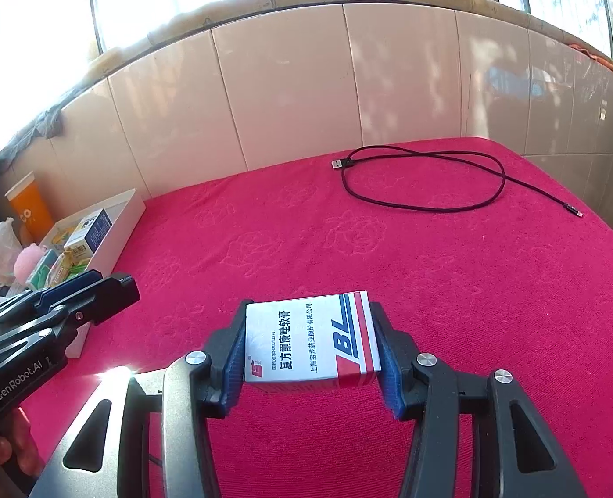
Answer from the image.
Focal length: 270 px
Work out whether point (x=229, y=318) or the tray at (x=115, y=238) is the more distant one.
the tray at (x=115, y=238)
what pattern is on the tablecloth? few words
faint embossed roses
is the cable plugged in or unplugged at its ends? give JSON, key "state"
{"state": "unplugged"}
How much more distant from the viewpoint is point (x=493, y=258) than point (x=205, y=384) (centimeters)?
12.6 cm
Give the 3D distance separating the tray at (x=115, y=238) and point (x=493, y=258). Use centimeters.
44.5 cm
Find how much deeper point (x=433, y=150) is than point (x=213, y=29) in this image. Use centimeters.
9.1 cm
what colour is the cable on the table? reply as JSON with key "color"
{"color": "black"}
